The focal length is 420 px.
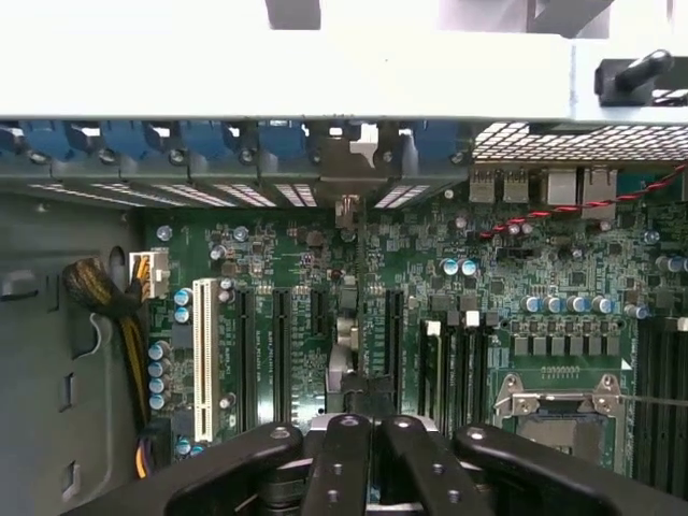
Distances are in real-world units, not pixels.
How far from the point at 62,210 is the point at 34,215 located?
0.053 feet

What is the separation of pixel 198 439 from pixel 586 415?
215mm

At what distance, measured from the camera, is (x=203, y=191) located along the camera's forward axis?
0.510 feet

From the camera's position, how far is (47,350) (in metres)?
0.16

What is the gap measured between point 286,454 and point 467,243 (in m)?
0.17

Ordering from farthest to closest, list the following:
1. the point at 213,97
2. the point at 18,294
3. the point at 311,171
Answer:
1. the point at 18,294
2. the point at 311,171
3. the point at 213,97

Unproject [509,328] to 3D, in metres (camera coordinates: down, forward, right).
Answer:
(0.037, 0.236, 0.093)

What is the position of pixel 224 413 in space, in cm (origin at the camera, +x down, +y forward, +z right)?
(8.3, 23.2, -6.5)

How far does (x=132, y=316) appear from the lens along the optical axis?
213mm

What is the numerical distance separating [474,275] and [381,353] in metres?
0.07

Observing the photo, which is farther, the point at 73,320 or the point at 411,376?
the point at 411,376

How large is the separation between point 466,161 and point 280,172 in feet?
0.18

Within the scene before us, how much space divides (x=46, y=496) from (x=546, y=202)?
0.25 m

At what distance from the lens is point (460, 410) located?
23.6 cm

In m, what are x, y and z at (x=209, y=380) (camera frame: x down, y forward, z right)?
(0.061, 0.221, -0.070)

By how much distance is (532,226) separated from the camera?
0.23m

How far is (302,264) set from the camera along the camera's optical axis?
23.3cm

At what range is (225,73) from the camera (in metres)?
0.08

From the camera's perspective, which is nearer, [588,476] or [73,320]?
[588,476]

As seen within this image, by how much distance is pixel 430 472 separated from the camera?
0.273 ft

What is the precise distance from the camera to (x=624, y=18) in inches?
9.87

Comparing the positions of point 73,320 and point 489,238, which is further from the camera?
point 489,238

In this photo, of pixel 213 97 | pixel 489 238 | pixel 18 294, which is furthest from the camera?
pixel 489 238
